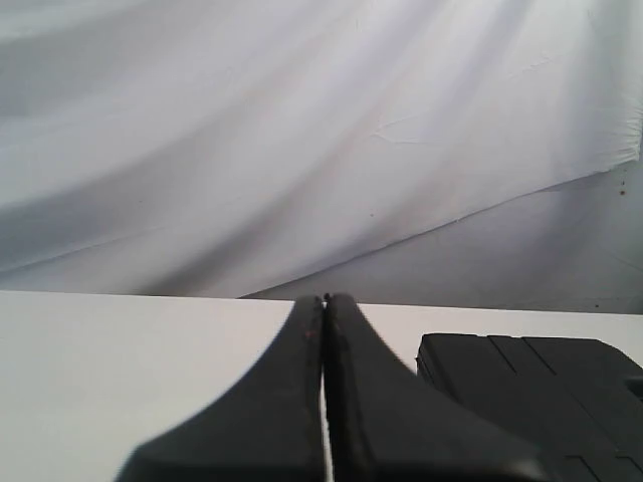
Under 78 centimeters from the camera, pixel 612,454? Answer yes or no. Yes
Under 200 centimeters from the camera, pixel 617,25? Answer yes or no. Yes
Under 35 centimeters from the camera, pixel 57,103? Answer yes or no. No
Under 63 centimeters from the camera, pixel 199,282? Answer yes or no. No
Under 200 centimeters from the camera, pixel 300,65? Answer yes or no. Yes
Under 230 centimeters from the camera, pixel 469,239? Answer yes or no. Yes
